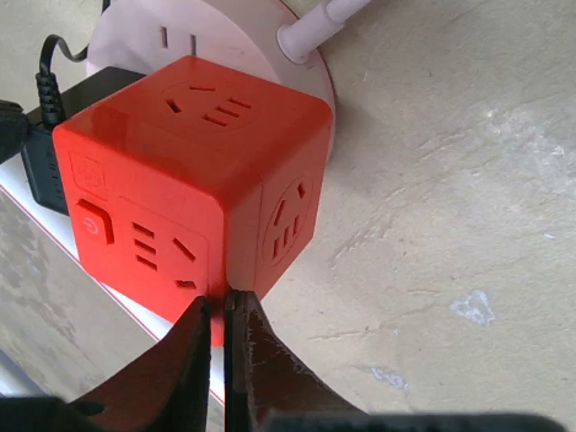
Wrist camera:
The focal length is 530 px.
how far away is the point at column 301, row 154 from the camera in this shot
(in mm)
149 millimeters.
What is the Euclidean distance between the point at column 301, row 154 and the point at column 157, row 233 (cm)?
4.6 centimeters.
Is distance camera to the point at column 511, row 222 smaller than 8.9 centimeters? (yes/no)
No.
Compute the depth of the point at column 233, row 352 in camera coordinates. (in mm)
101 millimeters.
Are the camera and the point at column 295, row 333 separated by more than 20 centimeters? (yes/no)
Yes.
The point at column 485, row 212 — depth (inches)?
7.5 inches.
